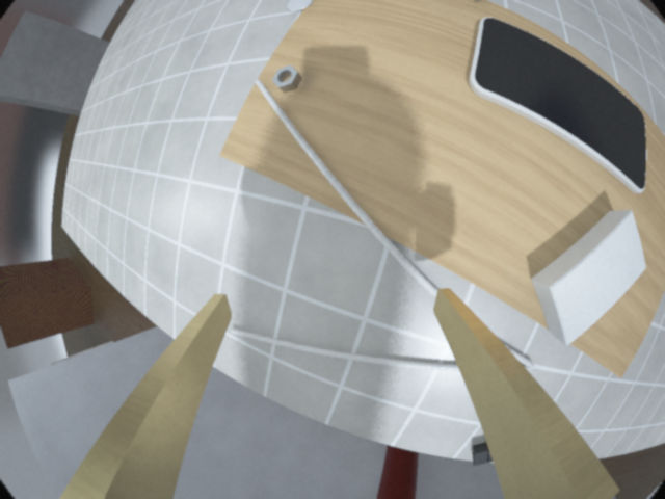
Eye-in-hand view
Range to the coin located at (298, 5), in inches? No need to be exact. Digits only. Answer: 5
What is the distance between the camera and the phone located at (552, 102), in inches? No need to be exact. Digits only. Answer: 3
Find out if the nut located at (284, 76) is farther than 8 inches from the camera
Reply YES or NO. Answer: NO.
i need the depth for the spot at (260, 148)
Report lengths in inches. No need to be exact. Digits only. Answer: 6
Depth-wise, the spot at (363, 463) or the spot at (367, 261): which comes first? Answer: spot at (367, 261)
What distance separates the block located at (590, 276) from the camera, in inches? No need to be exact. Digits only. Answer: 3
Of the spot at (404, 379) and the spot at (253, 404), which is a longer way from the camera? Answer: spot at (253, 404)
